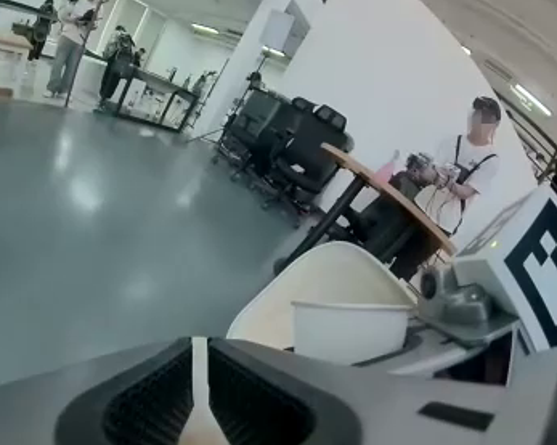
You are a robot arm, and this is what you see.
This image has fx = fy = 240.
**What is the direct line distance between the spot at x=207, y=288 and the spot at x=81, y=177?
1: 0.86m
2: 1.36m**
1

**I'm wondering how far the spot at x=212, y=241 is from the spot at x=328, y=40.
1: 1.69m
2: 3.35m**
2

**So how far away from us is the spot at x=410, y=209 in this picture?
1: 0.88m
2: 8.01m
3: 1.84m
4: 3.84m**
1

